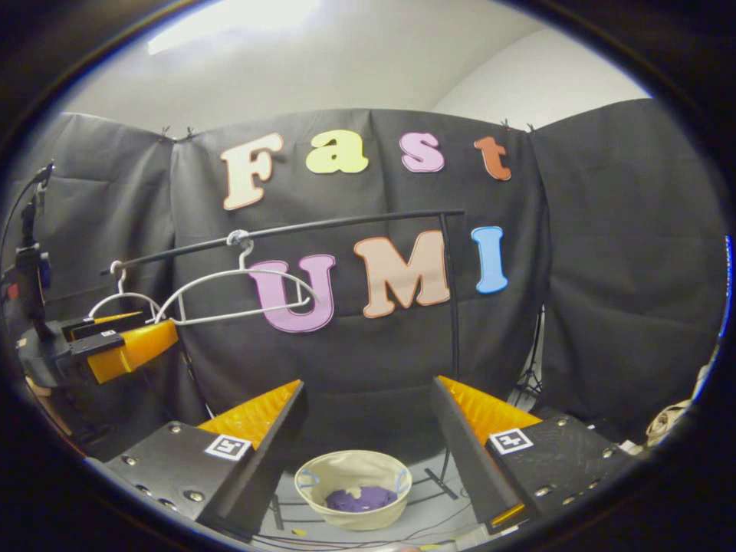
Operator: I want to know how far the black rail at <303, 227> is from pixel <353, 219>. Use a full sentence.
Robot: The vector from the black rail at <303, 227> to pixel <353, 219> has a length of 108 mm.
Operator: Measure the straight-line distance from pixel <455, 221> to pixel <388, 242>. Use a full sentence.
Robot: The 3D distance between pixel <455, 221> and pixel <388, 242> comes to 286 mm.
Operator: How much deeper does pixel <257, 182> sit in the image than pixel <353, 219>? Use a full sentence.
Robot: The depth of pixel <257, 182> minus the depth of pixel <353, 219> comes out to 297 mm.
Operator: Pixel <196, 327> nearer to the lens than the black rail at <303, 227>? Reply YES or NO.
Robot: NO.
